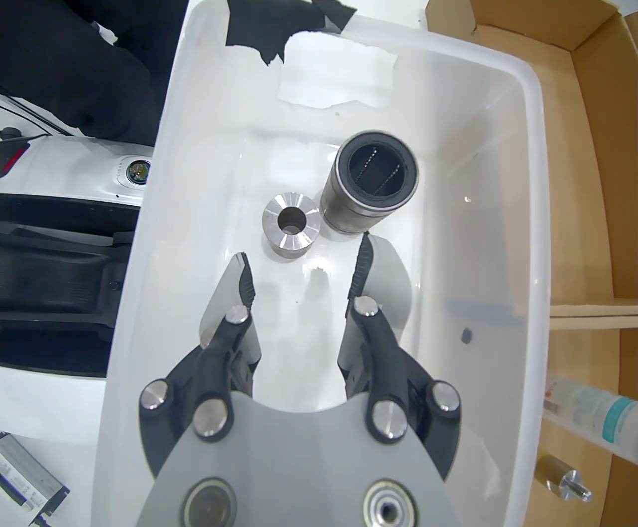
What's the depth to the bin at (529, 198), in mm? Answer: roughly 117 millimetres
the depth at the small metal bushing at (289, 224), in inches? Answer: roughly 6.5 inches
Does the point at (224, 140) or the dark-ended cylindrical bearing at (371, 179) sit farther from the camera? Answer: the point at (224, 140)
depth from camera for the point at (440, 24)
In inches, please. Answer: roughly 8.3 inches
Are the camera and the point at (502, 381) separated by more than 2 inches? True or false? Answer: true
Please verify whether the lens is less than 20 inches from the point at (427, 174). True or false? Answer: true
